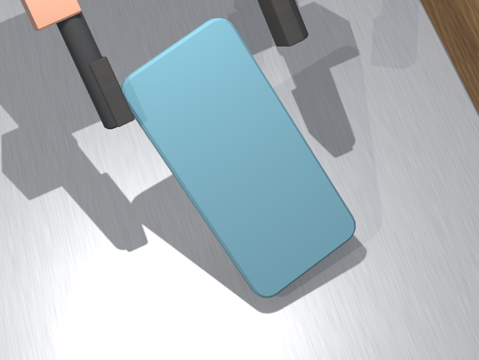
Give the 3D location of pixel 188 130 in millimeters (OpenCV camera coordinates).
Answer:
(-27, -27, 529)

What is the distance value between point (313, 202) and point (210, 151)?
2.68 inches

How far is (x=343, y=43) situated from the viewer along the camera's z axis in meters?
0.668

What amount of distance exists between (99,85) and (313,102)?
183 mm

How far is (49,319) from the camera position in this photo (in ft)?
1.843

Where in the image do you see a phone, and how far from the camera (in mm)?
(239, 157), 539 mm

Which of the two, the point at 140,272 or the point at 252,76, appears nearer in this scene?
the point at 252,76

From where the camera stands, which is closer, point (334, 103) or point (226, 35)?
point (226, 35)

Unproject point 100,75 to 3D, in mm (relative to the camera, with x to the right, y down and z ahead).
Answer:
(-72, -54, 504)

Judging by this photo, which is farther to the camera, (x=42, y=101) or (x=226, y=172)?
(x=42, y=101)

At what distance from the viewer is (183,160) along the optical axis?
0.531 m

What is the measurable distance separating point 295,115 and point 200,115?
121 millimetres

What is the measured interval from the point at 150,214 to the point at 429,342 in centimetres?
18.3

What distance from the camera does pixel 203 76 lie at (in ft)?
1.732

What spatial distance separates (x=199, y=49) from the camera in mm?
525

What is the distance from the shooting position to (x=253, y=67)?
0.535m

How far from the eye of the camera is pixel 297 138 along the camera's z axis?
1.797ft

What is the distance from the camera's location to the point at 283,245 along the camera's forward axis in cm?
55.4
